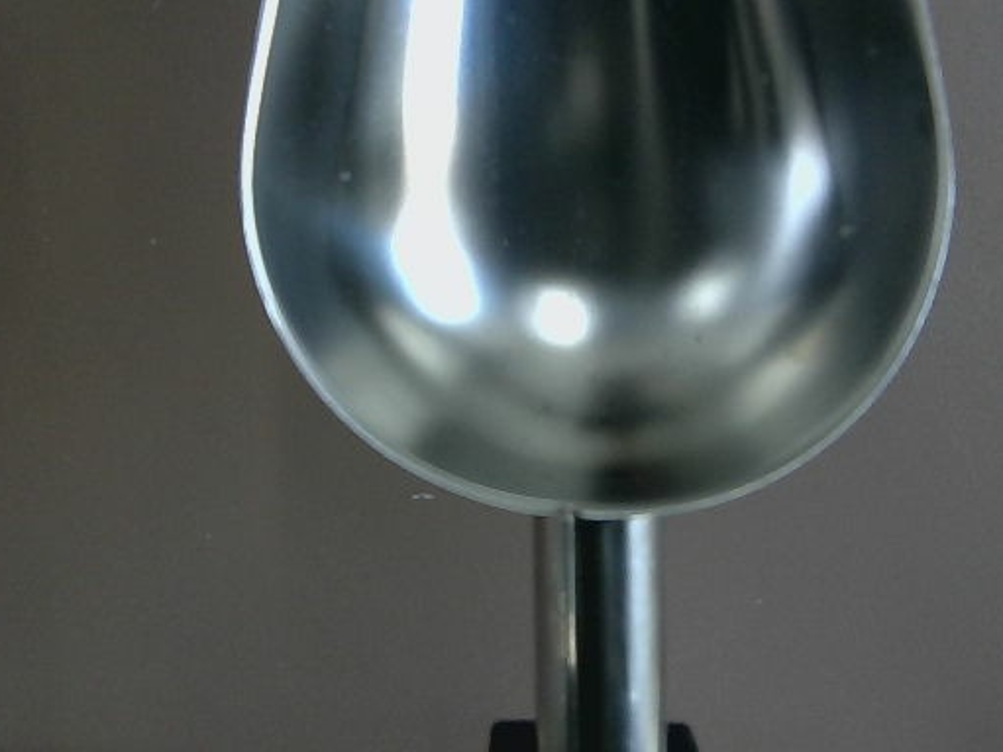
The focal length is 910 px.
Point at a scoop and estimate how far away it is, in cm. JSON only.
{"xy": [599, 181], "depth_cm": 14.3}
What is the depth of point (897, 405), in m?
0.240
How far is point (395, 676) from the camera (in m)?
0.253
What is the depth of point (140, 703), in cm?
25.4
